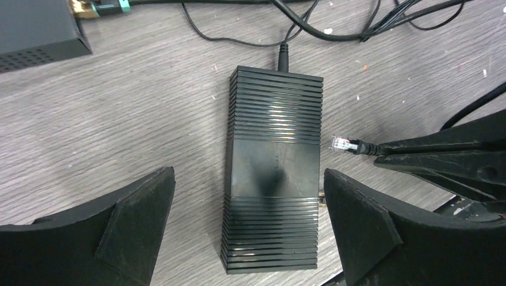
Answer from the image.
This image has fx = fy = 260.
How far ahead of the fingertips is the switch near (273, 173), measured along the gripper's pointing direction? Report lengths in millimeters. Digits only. 17
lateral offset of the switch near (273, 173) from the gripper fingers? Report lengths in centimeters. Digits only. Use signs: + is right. +1.7
